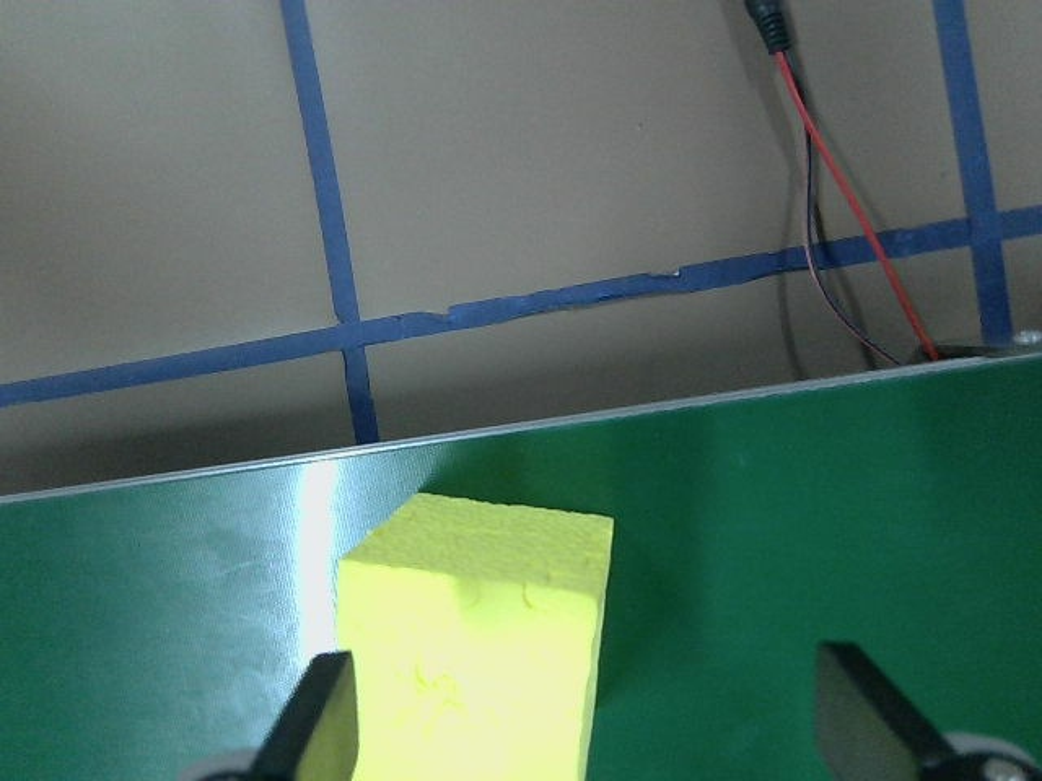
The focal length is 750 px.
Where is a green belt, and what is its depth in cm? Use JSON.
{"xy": [814, 539], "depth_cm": 21.3}
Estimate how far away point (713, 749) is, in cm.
22.0
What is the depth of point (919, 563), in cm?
20.9
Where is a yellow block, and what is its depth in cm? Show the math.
Pixel: (474, 643)
Edge pixels: (338, 631), (598, 659)
Size in pixels = sqrt((598 - 338)^2 + (659 - 631)^2) = 262 px
Real size ≈ 6.4 cm
Distance from the camera = focal length * real size / size in pixels = 750 * 6.4 / 262 = 18.3 cm
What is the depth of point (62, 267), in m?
0.32
